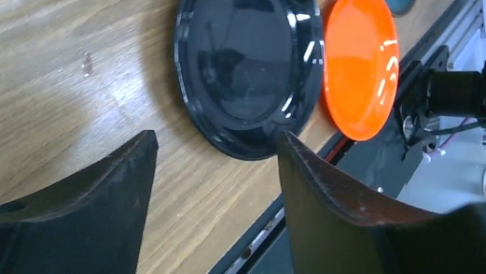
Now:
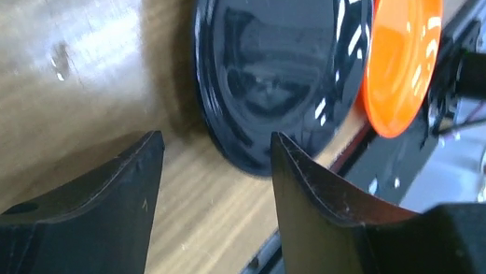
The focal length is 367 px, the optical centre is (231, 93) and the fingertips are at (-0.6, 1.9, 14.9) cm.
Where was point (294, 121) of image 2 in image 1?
[263, 116]
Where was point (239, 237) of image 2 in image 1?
[227, 215]
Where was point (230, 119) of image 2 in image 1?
[211, 115]
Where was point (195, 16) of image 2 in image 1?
[175, 39]
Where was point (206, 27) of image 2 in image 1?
[183, 47]
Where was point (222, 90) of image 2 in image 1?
[200, 90]
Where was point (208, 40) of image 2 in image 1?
[186, 56]
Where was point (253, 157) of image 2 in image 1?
[234, 146]
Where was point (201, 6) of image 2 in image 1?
[178, 32]
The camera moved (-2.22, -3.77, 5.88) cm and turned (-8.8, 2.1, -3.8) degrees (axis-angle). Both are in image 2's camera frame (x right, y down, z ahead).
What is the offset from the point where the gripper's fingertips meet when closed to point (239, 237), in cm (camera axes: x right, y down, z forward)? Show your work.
Same point in image 1: (227, 215)
Lens distortion: small
Corrected for the turn = (227, 215) rotated by (8.8, -2.1, 3.8) degrees = (208, 154)
Shift in y = 154 − 237 = -83 px
Pixels from centre = 154 − 93 = 61 px
Depth = (focal length × move down − pixels from centre × move ahead) / shift = (367 × (-3.77) − 61 × 5.88) / (-83) = (-1383.59 − 358.68) / (-83) = -1742.27 / (-83) = 21.0 cm
Right of the camera = (x − centre x) × depth / focal length = (239 − 231) × 21.0 / 367 = 0.5 cm
Down from the camera = (y − centre y) × depth / focal length = (237 − 93) × 21.0 / 367 = 8.2 cm
Offset = (right, down, depth) − fingertips = (0.5, 8.2, 21.0) − (-0.6, 1.9, 14.9) = (1.1, 6.3, 6.1) cm
Between the fingers? no
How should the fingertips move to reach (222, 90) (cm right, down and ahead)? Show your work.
Same point in image 1: (200, 90)
Lens distortion: small
Corrected for the turn = (200, 90) rotated by (8.8, -2.1, 3.8) degrees = (188, 30)
Shift in y = 30 − 90 = -60 px
Pixels from centre = 30 − 93 = -63 px
Depth = (focal length × move down − pixels from centre × move ahead) / shift = (367 × (-3.77) − (-63) × 5.88) / (-60) = (-1383.59 − (-370.44)) / (-60) = -1013.15 / (-60) = 16.9 cm
Right of the camera = (x − centre x) × depth / focal length = (222 − 231) × 16.9 / 367 = -0.4 cm
Down from the camera = (y − centre y) × depth / focal length = (90 − 93) × 16.9 / 367 = -0.1 cm
Offset = (right, down, depth) − fingertips = (-0.4, -0.1, 16.9) − (-0.6, 1.9, 14.9) = (0.2, -2.0, 2.0) cm
Between the fingers? no
